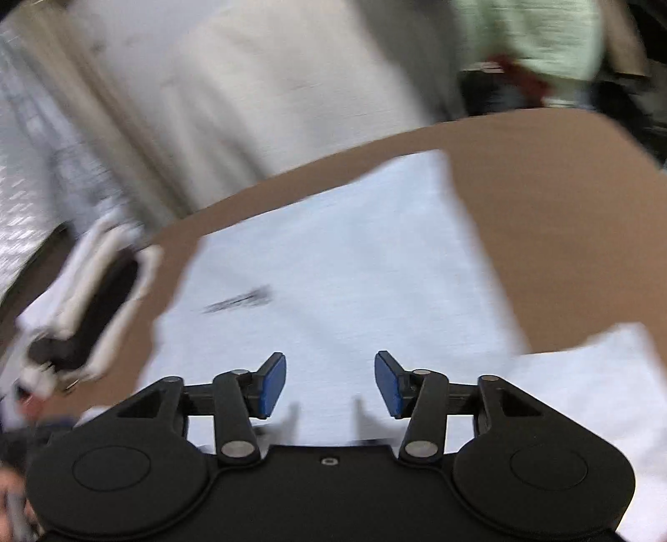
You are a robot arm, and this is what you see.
Quick one: depth of point (126, 90)? I need it in inches. A rough figure will do.
44
Quick one: depth of point (85, 148)? I need it in inches. A rough figure will do.
39
Quick one: depth of point (78, 203)? I need it in inches. A rough figure will do.
42
Quick one: depth of point (359, 135)? I need it in inches. A rough figure will do.
31
Quick one: depth of point (339, 139)? I need it in inches. A rough figure will do.
32
Quick one: depth of point (250, 124)? I need it in inches. A rough figure will do.
31
Checking: how far is point (485, 73) from my camera right now? I need it in inches. A rough figure will do.
28
